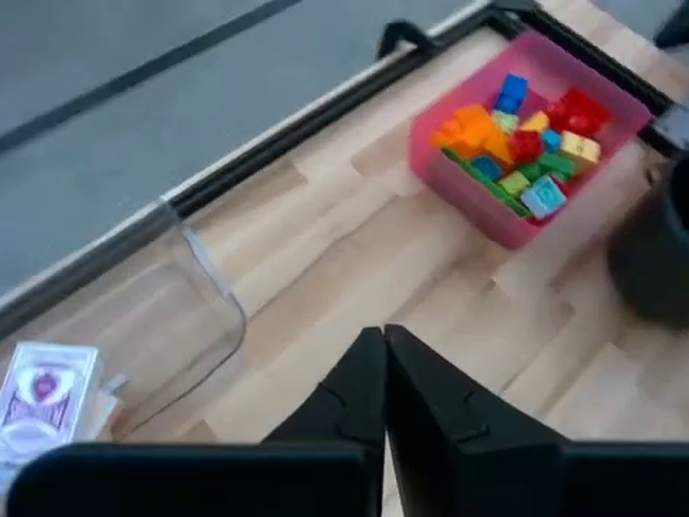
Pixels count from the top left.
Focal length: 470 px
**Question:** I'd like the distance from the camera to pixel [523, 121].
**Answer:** 61.3 cm

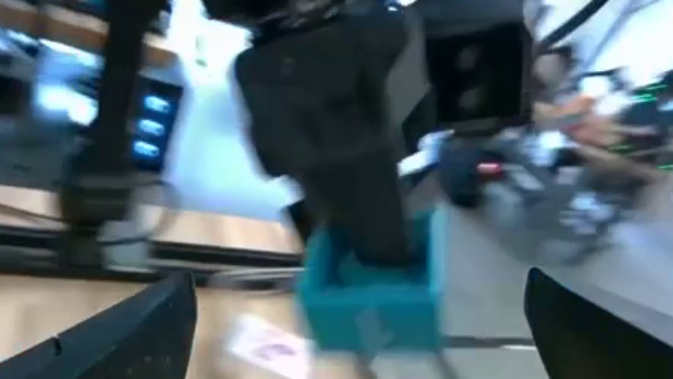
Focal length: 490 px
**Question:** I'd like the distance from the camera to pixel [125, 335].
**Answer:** 7.3 cm

